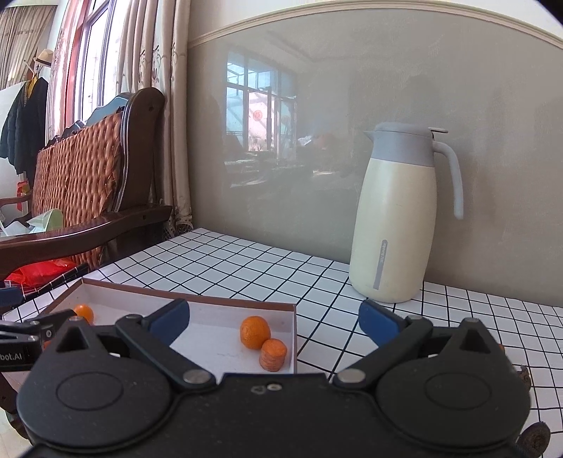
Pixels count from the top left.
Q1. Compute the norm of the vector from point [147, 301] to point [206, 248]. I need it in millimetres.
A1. The distance is about 265 millimetres.

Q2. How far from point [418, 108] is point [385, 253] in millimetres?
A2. That's roughly 282 millimetres.

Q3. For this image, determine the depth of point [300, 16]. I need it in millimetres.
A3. Looks like 427 millimetres.

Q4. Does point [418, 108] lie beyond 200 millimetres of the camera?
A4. yes

